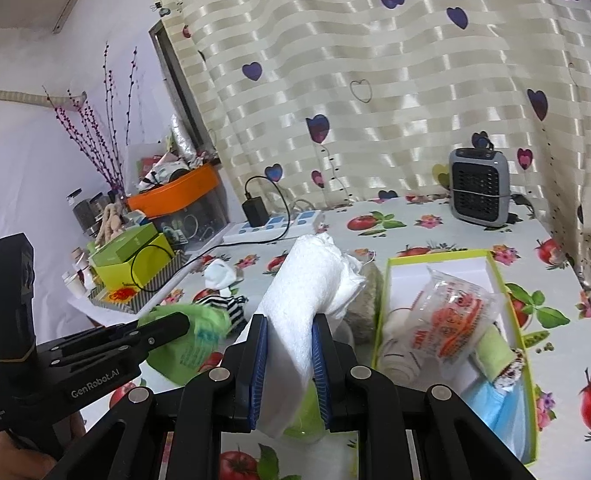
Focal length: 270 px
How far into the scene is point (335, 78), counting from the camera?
About 46.6 centimeters.
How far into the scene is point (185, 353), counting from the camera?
About 18.5 centimeters.
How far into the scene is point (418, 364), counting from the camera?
About 19.5 centimeters.
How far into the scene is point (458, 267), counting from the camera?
About 31.5 centimeters.
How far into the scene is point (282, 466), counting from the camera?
About 17.6 centimeters.
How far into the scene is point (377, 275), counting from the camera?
About 32.8 centimeters.
